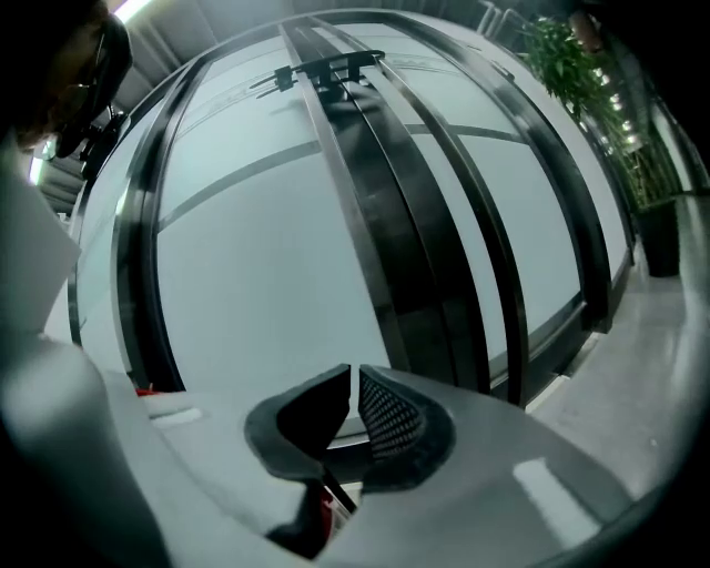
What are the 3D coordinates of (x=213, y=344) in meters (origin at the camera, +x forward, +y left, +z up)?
(0.310, 0.335, -0.141)

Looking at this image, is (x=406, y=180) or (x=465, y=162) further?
(x=406, y=180)

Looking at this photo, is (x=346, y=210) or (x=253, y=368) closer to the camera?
(x=346, y=210)

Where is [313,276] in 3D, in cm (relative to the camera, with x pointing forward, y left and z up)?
(32.1, 8.5, 1.5)

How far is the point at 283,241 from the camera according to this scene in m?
0.324

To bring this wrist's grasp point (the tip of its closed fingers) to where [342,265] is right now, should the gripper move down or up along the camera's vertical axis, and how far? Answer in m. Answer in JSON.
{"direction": "up", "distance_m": 0.090}

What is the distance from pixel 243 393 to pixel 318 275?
0.330 meters

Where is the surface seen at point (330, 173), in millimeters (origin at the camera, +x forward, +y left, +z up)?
(333, 60, 249)

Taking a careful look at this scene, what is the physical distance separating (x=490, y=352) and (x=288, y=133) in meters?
0.757

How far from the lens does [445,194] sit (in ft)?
1.102

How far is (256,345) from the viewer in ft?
1.024

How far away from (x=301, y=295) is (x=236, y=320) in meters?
0.161

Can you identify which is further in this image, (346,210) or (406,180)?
(406,180)

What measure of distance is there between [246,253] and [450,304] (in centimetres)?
45.0

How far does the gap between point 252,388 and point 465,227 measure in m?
0.606

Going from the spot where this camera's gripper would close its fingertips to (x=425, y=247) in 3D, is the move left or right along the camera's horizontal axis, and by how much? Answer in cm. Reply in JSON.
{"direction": "right", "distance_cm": 14.9}

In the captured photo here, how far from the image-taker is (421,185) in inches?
13.10

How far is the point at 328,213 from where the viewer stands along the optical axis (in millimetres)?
328

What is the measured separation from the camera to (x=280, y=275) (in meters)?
0.321

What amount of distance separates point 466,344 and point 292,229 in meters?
0.451

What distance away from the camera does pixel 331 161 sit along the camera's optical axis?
243 mm

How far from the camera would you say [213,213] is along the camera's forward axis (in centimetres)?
32.6

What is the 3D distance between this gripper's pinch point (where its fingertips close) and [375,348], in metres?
0.223

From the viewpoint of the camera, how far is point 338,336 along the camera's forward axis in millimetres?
315

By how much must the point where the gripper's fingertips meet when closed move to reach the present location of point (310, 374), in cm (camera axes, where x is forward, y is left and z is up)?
(20.3, 8.8, -13.0)
